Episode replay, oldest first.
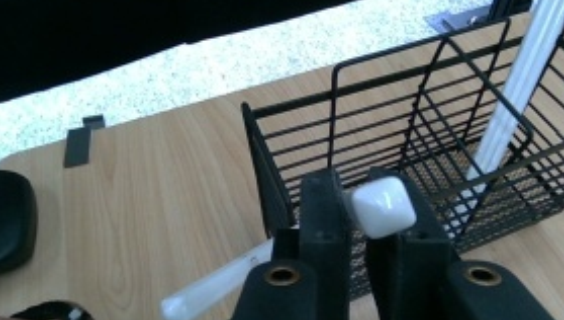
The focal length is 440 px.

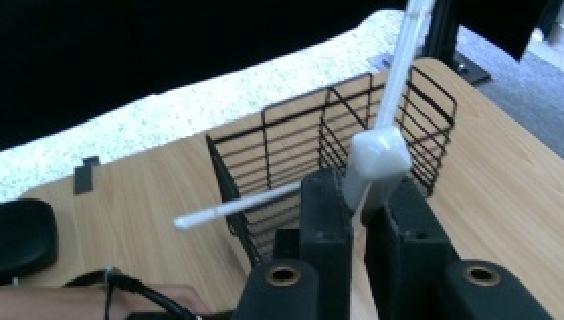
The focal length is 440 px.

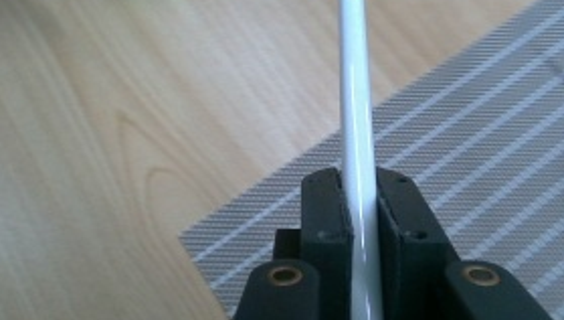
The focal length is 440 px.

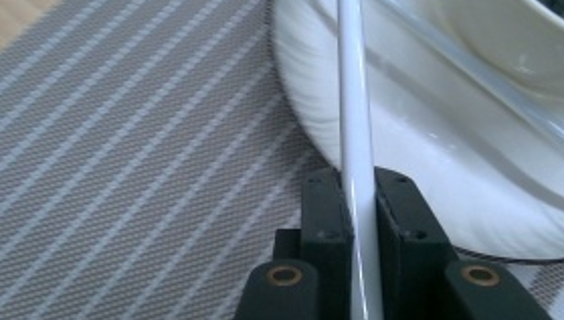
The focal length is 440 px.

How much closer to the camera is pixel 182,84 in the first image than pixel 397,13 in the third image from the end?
579 mm
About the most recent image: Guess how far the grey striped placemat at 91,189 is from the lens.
177 mm
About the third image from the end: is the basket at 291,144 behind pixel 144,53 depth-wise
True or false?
false
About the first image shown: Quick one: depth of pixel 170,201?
363 mm
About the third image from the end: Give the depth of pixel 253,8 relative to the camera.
1355 mm
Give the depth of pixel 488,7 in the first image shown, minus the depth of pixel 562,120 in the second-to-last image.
1388 mm
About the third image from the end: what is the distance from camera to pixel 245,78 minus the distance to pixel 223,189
1337 mm
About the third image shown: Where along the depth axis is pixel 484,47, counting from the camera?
207 mm
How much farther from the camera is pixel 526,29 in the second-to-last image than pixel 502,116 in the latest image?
28 mm
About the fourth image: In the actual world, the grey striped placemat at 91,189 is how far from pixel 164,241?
36 mm
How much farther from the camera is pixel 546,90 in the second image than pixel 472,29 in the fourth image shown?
1432 mm
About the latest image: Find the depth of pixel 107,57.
194 mm
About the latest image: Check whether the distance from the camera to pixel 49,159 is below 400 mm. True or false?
true
